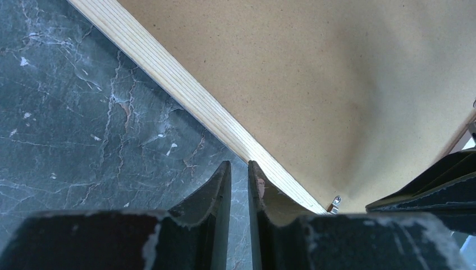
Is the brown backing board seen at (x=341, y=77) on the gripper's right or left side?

Right.

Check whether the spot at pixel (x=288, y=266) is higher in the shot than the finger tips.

No.

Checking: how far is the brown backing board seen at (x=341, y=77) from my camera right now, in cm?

18cm.

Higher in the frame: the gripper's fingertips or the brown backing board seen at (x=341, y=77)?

The brown backing board seen at (x=341, y=77).

